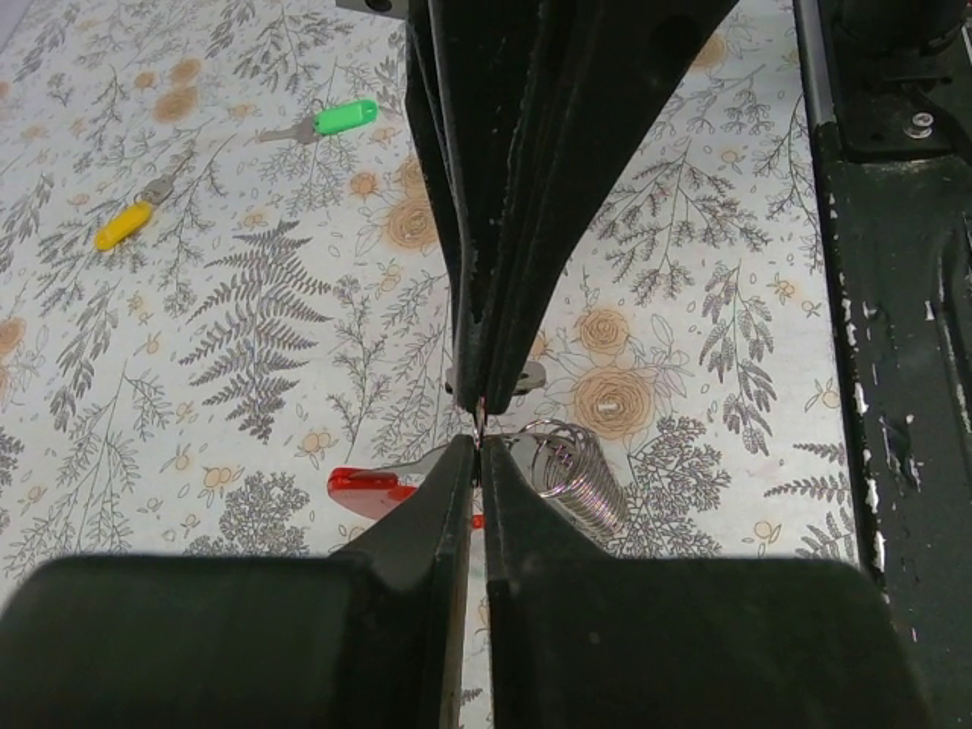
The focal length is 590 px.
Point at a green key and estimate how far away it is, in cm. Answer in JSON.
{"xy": [336, 120], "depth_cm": 42.4}
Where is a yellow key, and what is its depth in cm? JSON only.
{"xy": [137, 213], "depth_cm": 42.3}
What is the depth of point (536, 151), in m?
0.09
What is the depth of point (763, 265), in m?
0.32
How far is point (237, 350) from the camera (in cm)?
36.0
